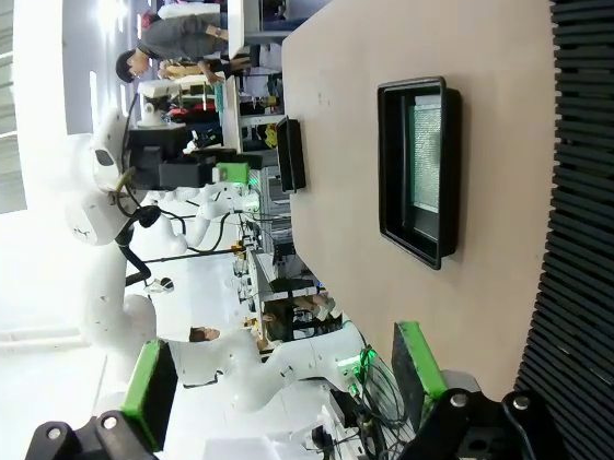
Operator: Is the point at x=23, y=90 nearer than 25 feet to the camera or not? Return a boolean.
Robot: True
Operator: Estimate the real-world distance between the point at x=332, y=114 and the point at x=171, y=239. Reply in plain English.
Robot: Taking depth into account, the point at x=332, y=114 and the point at x=171, y=239 are 7.8 feet apart.
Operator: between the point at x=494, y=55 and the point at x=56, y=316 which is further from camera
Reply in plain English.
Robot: Comparing how far the point at x=494, y=55 and the point at x=56, y=316 are from the camera, the farther is the point at x=56, y=316.
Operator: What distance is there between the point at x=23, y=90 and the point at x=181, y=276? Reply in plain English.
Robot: From the point at x=23, y=90 to the point at x=181, y=276 it is 9.1 feet.
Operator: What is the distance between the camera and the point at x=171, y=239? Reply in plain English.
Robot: The camera is separated from the point at x=171, y=239 by 9.2 feet.
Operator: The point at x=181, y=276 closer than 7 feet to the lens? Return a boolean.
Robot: False
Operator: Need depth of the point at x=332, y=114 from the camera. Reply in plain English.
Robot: The point at x=332, y=114 appears at a camera distance of 2.3 feet.
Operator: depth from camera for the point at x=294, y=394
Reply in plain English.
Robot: The camera depth at the point at x=294, y=394 is 10.3 feet.
